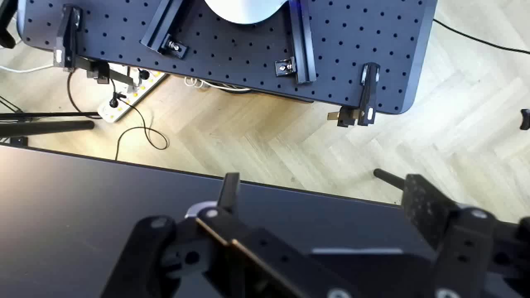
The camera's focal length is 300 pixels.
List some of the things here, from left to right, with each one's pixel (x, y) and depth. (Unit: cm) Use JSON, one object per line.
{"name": "black metal bracket", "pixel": [65, 53], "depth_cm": 51.6}
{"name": "white power strip", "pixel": [134, 95], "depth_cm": 134.0}
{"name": "black metal bracket", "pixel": [157, 37], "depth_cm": 51.9}
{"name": "black metal bracket", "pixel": [302, 64], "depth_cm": 52.3}
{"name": "black perforated metal board", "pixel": [347, 35], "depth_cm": 53.7}
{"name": "black metal bracket", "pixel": [364, 115], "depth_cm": 53.0}

